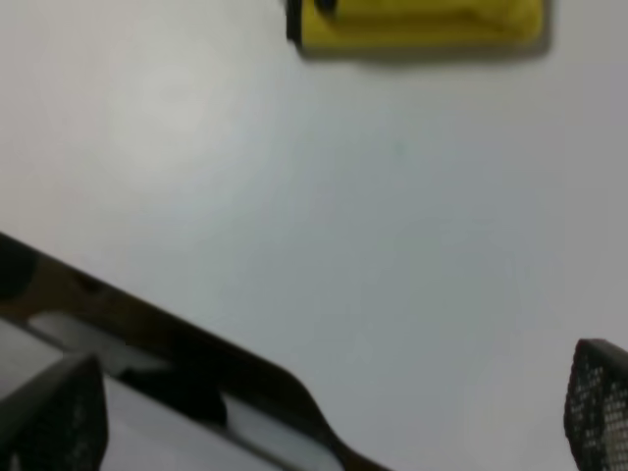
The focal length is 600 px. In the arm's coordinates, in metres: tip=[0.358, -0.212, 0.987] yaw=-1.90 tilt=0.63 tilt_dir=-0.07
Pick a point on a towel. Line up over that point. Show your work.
Towel: pixel (422, 22)
Going straight down, the gripper lands at: (379, 369)
Error right in the image ≈ 0.031 m
Error up in the image ≈ 0.215 m
Image right, in the arm's axes = (cos(yaw), sin(yaw)) = (cos(-1.90), sin(-1.90)) = (-0.323, -0.946)
Image up, in the arm's axes = (-sin(yaw), cos(yaw)) = (0.946, -0.323)
Move = error right × image right + error up × image up = 0.031 × (-0.323, -0.946) + 0.215 × (0.946, -0.323) = (0.193, -0.099) m
Target = tip + move = (0.358, -0.212) + (0.193, -0.099) = (0.551, -0.311) m
Distance to move = √(0.193² + (-0.099)²) = 0.217 m
Lined up to begin with (within 0.02 m)? 0.217 ≥ 0.02, so no
